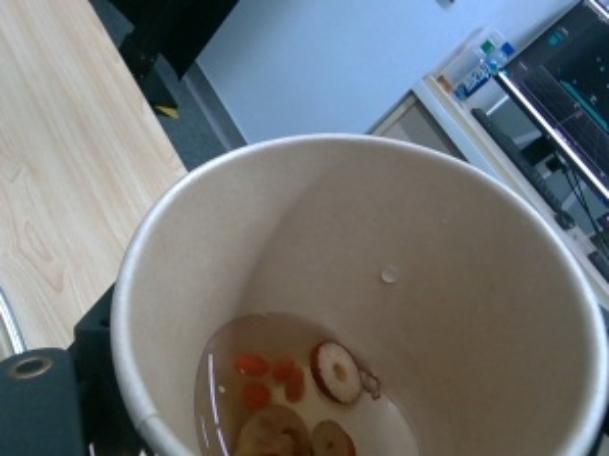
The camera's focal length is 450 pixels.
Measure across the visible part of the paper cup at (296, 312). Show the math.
Real size: about 7.7 cm
Edges: (113, 312), (597, 312)
Size in pixels = 597 - 113 = 484 px
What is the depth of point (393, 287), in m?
0.120
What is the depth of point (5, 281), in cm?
29.1
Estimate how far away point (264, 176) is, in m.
0.097
